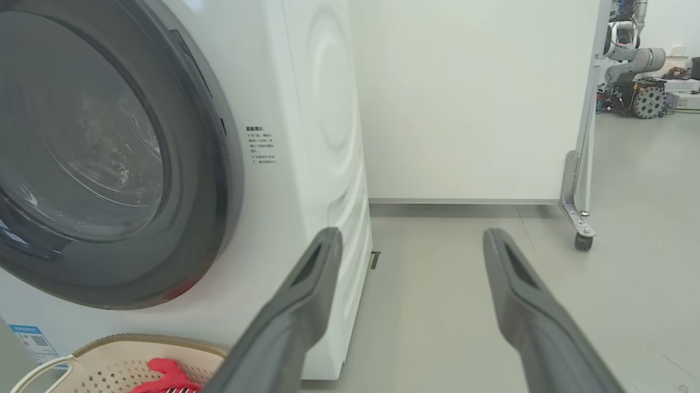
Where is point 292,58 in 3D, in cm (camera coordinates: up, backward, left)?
(16.0, -45.4, 6.6)

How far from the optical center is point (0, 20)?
44.8 centimetres

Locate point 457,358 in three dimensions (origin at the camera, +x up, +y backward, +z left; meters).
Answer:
(-0.308, -0.643, -0.201)

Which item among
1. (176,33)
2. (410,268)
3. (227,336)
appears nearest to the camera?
(176,33)

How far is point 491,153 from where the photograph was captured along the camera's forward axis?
1034 mm

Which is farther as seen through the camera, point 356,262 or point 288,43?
point 356,262

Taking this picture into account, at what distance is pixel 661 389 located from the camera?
0.49 m

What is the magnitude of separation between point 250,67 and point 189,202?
179 mm

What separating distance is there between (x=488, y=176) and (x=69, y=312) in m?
1.01

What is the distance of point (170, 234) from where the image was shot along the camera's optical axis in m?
0.50

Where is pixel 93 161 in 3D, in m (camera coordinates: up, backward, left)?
(0.047, -0.562, 0.361)

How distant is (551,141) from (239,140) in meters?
0.88

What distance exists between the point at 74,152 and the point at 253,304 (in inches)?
13.05

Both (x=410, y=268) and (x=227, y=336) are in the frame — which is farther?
(x=410, y=268)

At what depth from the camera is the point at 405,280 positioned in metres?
0.90

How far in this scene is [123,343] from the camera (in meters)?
0.61

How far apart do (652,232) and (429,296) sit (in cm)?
68.3

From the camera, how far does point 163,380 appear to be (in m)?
0.54

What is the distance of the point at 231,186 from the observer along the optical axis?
454 millimetres

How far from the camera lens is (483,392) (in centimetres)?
56.4

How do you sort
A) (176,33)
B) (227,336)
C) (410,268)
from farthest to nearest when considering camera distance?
(410,268), (227,336), (176,33)

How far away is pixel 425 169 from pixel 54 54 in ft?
2.80

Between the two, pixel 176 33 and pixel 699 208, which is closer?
pixel 176 33
